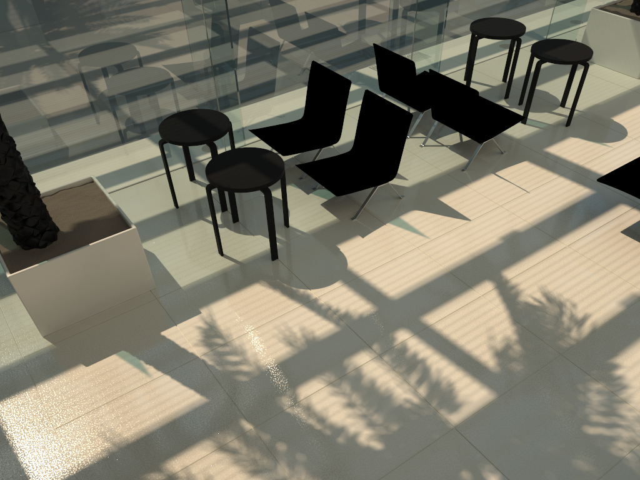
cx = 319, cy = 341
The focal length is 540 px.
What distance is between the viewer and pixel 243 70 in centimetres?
591

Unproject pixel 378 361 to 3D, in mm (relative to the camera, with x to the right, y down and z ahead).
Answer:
(449, 155, 4188)

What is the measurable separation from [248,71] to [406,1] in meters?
2.26

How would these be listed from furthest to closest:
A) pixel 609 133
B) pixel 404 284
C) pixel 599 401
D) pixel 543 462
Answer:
pixel 609 133, pixel 404 284, pixel 599 401, pixel 543 462

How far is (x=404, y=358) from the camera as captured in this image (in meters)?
4.21

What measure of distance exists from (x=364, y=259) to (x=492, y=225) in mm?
1367

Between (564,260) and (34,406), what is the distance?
4569 mm

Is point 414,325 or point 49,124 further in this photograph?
point 49,124

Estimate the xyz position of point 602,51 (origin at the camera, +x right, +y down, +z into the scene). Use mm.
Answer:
(3993, -4093, 7694)

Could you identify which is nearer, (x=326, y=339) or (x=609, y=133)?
(x=326, y=339)

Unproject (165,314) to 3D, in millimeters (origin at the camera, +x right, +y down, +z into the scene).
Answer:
(-1297, -225, 4588)

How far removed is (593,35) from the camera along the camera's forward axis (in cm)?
770

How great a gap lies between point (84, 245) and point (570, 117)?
5696 mm

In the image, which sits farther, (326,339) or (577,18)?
(577,18)

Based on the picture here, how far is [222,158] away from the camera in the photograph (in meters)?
4.79

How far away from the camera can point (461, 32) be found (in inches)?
291

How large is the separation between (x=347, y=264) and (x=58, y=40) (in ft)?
10.5

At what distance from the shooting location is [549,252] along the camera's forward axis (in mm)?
5028

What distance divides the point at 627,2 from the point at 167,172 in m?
7.12

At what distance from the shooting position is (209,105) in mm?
5921

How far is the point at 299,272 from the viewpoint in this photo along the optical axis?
16.1 ft

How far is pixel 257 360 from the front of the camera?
13.9 ft

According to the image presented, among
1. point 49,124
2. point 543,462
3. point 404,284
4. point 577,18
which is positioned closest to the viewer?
point 543,462
